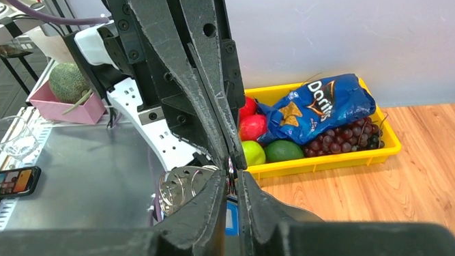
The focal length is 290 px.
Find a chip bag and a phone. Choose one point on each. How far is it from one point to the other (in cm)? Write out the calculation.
Chip bag: pixel (331, 101), depth: about 66.1 cm
Phone: pixel (13, 182), depth: about 67.4 cm
Gap across the image: about 75.4 cm
Depth gap = 67.4 - 66.1 = 1.3 cm
Total distance = sqrt(gap across the image^2 + depth gap^2) = sqrt(75.4^2 + 1.3^2) = 75.4 cm
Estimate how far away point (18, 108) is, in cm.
206.7
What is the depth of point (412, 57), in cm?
71.6
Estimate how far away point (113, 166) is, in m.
0.706
